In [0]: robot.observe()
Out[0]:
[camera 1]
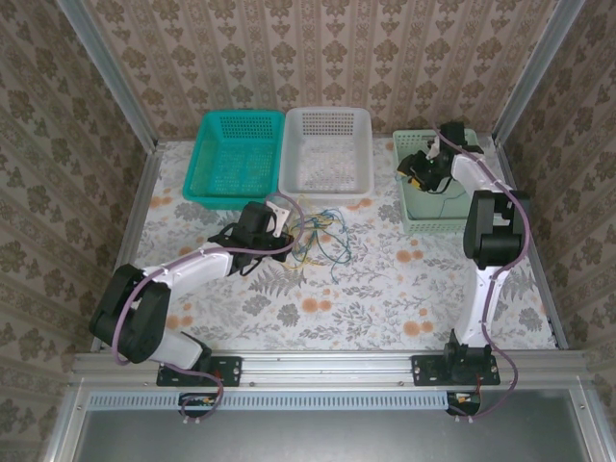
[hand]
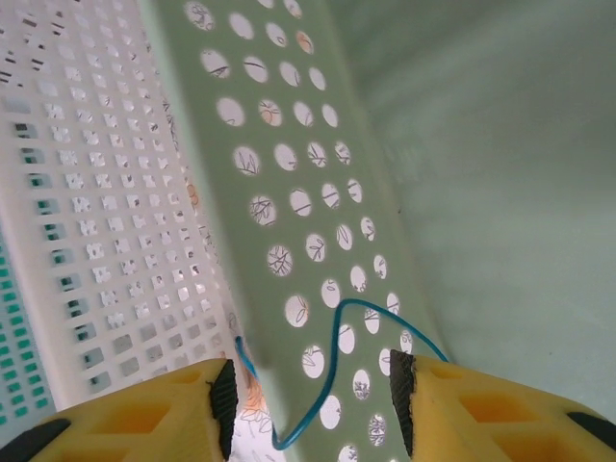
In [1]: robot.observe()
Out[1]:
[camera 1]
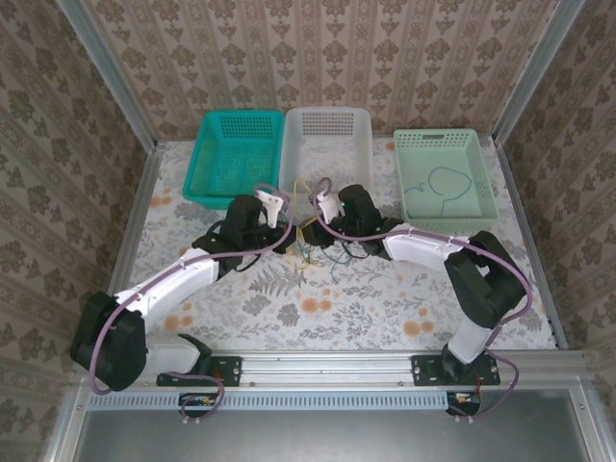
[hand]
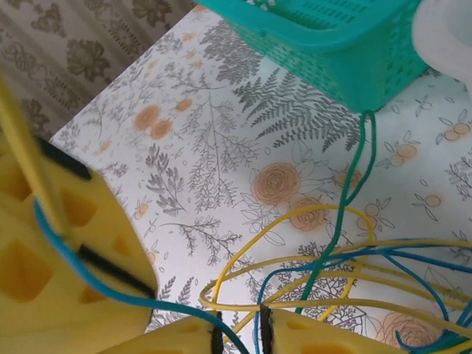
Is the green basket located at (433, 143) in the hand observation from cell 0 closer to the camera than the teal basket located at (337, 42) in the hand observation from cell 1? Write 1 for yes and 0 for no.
1
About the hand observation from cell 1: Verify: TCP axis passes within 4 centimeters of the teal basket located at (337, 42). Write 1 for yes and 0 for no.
0
